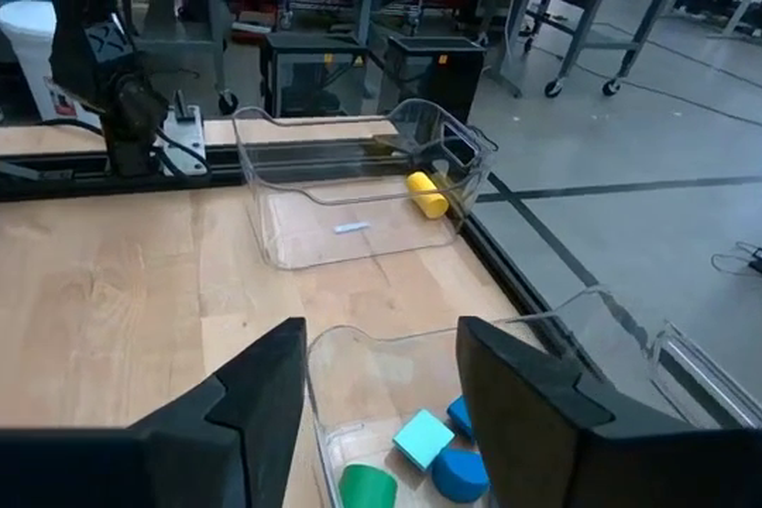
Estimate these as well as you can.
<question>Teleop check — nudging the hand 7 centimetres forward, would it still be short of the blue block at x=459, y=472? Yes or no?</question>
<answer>yes</answer>
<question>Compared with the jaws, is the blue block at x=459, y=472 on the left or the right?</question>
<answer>The blue block at x=459, y=472? right.</answer>
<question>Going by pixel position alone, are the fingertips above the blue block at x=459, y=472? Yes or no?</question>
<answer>Yes.</answer>
